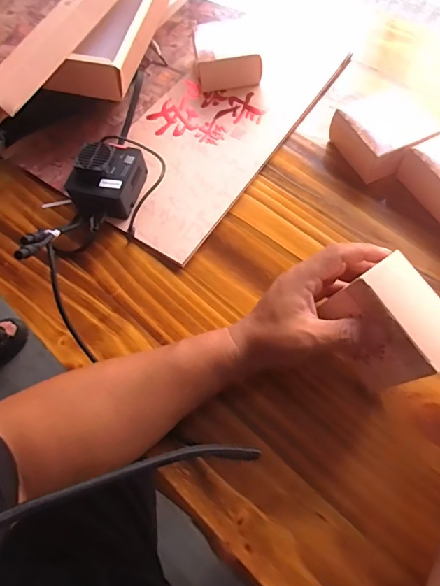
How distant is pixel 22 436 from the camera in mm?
348

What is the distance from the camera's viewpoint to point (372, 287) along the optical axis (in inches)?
12.75

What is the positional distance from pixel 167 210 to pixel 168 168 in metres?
0.062

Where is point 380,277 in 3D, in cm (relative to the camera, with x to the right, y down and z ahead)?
(12.1, -1.4, 32.7)

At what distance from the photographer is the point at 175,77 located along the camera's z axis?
24.13 inches

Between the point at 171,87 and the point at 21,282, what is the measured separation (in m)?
0.347

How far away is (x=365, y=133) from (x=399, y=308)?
24.9cm

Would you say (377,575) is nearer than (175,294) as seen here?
Yes

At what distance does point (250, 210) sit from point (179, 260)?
104mm

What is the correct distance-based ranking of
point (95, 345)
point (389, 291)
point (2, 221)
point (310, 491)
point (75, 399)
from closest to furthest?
point (389, 291)
point (75, 399)
point (310, 491)
point (95, 345)
point (2, 221)

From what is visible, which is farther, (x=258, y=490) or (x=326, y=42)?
(x=326, y=42)

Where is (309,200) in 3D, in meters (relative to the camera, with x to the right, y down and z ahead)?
(0.108, -0.114, 0.508)

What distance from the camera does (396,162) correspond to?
18.92 inches

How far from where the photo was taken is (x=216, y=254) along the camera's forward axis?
1.600 feet

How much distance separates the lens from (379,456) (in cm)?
39.9

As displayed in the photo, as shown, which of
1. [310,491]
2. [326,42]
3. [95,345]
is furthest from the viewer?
[326,42]

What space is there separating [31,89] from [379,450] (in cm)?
51.3

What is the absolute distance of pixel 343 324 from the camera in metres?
0.338

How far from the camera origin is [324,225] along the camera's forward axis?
497 millimetres

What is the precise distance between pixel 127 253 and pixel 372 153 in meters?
0.304

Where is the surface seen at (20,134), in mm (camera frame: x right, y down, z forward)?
(-281, -225, 580)

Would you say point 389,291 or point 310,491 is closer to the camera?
point 389,291

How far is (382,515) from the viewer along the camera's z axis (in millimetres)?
380
